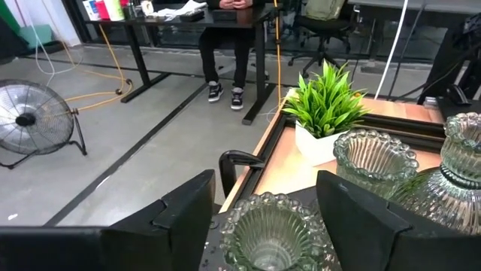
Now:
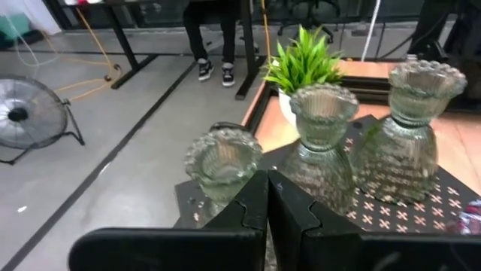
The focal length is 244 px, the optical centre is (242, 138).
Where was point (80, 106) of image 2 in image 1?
[88, 116]
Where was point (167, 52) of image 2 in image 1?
[179, 72]
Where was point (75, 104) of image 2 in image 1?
[83, 114]
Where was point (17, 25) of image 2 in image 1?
[40, 34]
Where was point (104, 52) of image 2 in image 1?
[118, 66]
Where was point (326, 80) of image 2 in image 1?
[348, 117]
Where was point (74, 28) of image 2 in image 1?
[93, 42]
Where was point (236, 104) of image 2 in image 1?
[243, 128]
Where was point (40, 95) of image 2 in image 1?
[51, 102]
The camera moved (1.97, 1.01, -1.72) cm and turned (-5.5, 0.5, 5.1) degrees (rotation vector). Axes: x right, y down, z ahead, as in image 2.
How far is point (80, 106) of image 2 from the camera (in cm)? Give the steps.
Match in image 1: (88, 116)
Lens distortion: small
With the camera's turn undone = (88, 116) rotated by (5.5, -0.5, -5.1) degrees = (81, 106)
Disparity in x = 81 - 80 = 1 px, too small to triangulate
Depth by eye: about 223.2 cm
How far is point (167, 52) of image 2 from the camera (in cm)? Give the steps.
Match in image 1: (179, 72)
Lens distortion: small
With the camera's turn undone = (179, 72) rotated by (5.5, -0.5, -5.1) degrees = (168, 52)
Disparity in x = 168 - 167 = 1 px, too small to triangulate
Depth by eye: about 288.9 cm
